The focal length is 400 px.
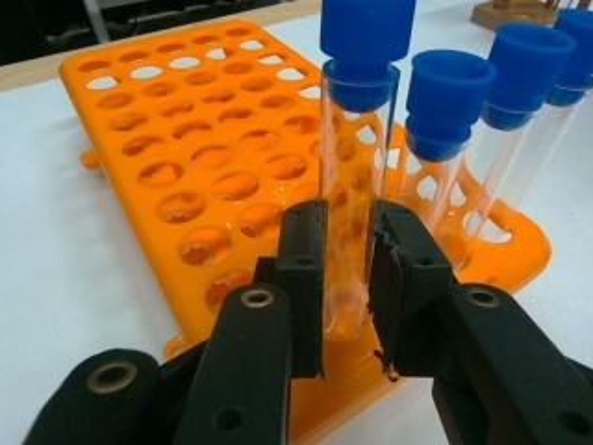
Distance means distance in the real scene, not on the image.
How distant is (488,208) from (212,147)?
116 millimetres

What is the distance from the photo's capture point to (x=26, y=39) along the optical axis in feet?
4.494

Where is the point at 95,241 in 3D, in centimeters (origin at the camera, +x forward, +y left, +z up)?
(20.4, 10.1, -1.0)

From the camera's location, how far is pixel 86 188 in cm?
23.2

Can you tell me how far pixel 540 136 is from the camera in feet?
0.369

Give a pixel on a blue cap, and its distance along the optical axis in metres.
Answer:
(360,84), 0.061 metres

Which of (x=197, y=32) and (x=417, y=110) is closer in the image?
(x=417, y=110)

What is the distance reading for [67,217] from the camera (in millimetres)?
216

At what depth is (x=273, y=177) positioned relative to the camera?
0.541 feet

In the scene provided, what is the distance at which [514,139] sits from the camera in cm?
9.8

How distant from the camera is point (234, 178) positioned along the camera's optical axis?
0.545 ft

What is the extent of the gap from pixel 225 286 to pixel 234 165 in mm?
59

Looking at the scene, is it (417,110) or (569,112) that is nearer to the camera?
(417,110)

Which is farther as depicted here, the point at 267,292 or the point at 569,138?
the point at 569,138

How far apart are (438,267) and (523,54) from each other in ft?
0.166

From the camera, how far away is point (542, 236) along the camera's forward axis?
0.462 ft

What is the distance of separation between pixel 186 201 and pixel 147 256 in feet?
0.090

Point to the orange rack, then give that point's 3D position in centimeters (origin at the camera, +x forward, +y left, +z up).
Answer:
(195, 156), at (17.6, 4.4, 2.9)

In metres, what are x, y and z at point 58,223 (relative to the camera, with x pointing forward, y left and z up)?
(0.213, 0.125, 0.000)
